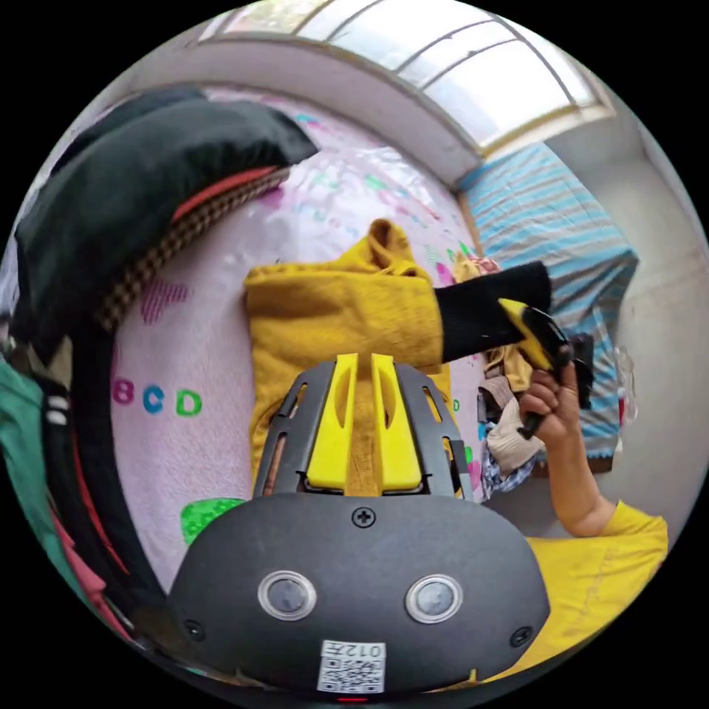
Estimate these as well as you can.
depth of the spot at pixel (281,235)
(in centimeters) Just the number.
44
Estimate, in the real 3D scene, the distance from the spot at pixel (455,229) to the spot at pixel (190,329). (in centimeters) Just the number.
152
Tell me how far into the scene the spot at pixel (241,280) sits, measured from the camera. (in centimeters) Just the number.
36
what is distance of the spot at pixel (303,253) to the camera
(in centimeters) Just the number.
46
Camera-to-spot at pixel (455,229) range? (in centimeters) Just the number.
114
